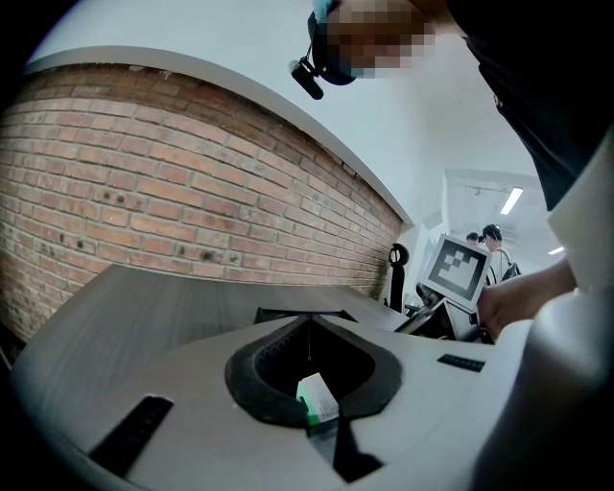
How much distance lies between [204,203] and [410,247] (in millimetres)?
1554

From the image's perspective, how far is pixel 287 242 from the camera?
63.3cm

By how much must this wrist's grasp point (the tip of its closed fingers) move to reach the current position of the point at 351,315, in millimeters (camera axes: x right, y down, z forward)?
(161, 239, 434)

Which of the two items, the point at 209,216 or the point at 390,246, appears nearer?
the point at 209,216

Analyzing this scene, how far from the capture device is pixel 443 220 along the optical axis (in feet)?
4.110

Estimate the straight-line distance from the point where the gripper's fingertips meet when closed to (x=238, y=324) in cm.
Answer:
31.6

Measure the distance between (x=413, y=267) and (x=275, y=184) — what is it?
1451 mm

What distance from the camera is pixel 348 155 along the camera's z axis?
0.601 meters

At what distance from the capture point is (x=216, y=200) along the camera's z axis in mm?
433

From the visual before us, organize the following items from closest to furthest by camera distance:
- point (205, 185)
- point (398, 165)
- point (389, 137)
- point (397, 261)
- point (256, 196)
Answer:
1. point (205, 185)
2. point (256, 196)
3. point (389, 137)
4. point (398, 165)
5. point (397, 261)

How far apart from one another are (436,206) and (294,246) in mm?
1367

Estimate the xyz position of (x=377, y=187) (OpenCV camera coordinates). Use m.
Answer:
(0.415, -0.344, 0.814)

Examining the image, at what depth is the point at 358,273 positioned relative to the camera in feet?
3.368

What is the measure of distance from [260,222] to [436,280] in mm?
547

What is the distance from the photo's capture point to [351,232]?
0.882 meters

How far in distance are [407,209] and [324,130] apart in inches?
36.06

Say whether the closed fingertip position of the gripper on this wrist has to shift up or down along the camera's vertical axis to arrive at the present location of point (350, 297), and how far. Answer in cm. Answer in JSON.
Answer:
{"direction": "down", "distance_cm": 24.3}

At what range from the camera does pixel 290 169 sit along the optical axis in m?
0.564

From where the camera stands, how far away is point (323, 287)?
798 millimetres

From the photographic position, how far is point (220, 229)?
1.512ft

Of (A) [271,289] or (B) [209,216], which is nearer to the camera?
(B) [209,216]

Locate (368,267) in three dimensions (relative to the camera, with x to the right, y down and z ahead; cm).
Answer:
(46.9, 19.0, 110.2)

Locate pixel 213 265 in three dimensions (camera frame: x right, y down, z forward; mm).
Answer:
(-350, 80, 468)

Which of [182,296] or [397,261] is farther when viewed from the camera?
[397,261]

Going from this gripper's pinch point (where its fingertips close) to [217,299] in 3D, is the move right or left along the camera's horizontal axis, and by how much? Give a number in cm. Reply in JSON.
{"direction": "left", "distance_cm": 28.7}

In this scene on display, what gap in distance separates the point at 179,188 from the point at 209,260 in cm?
26.3

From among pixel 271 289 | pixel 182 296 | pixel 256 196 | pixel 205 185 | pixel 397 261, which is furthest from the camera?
pixel 397 261
